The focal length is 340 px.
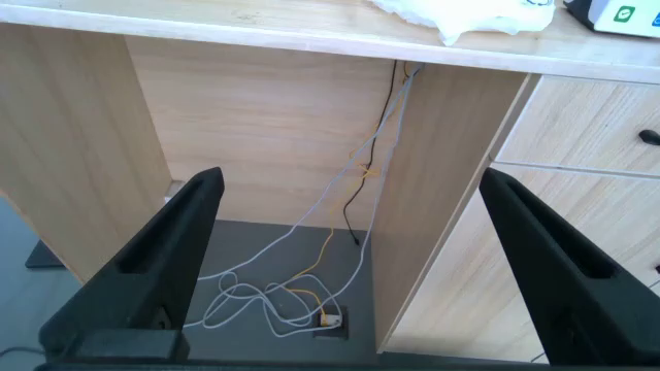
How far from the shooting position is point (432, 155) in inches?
28.65

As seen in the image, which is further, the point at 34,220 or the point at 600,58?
the point at 34,220

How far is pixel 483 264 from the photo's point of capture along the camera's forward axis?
68.4 cm

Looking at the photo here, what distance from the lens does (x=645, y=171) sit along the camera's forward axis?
0.503 m

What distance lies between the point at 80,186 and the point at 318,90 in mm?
620

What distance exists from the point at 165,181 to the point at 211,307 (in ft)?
1.475

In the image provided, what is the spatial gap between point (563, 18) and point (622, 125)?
170mm

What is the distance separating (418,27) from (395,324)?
0.740 metres

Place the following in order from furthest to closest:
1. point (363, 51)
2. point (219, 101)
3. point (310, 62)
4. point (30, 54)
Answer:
point (219, 101) → point (310, 62) → point (30, 54) → point (363, 51)

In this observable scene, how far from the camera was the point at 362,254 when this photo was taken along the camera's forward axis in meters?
1.319

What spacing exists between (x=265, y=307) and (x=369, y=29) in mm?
995

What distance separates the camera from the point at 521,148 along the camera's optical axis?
1.571 feet

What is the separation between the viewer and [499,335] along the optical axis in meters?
0.920

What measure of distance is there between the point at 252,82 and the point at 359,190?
511mm

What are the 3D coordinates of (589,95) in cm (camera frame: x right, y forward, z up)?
(31.3, 42.0, 11.7)

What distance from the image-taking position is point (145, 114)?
102.9 centimetres

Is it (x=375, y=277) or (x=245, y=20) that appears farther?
(x=375, y=277)

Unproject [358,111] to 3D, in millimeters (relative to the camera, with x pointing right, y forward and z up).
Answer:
(87, 1011, 232)

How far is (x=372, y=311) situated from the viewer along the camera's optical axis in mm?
1188

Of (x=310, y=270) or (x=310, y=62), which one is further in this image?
(x=310, y=270)

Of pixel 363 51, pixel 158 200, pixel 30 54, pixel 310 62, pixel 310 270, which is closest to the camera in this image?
pixel 363 51

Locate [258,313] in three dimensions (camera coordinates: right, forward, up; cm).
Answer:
(-23.0, 116.0, -40.0)

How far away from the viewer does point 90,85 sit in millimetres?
794
